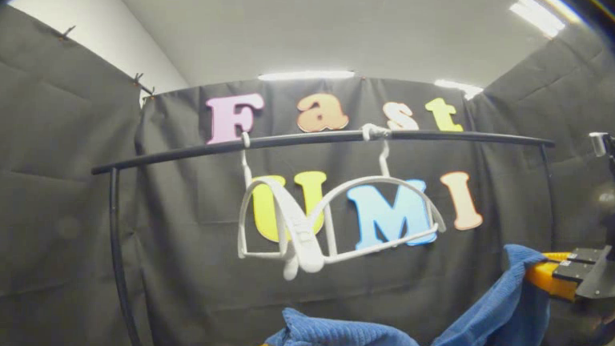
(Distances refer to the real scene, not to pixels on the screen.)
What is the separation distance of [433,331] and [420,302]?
144mm

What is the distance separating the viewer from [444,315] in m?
0.61

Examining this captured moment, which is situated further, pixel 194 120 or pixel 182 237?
pixel 194 120

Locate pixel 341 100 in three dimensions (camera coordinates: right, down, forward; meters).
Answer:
(0.142, -0.338, 1.006)

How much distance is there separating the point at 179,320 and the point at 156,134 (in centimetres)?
82.5

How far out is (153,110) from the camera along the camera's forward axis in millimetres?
953

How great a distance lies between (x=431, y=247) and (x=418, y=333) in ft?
1.02

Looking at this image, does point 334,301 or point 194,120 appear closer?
point 334,301

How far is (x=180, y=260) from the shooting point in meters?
0.69

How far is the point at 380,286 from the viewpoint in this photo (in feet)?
2.14

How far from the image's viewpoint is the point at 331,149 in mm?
845

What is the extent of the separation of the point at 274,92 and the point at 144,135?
1.888 feet

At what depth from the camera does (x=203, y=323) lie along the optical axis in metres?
0.64

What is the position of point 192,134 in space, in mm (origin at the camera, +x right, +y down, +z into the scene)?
(-451, -190, 942)

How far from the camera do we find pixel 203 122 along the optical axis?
965 mm

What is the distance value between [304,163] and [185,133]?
0.51 meters

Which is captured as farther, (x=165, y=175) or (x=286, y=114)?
(x=286, y=114)

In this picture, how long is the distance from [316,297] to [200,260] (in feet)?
1.25

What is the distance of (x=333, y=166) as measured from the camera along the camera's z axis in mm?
841

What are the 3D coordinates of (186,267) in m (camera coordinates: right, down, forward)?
(-0.382, 0.332, 0.688)

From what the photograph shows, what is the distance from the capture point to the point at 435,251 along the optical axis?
68.5 cm
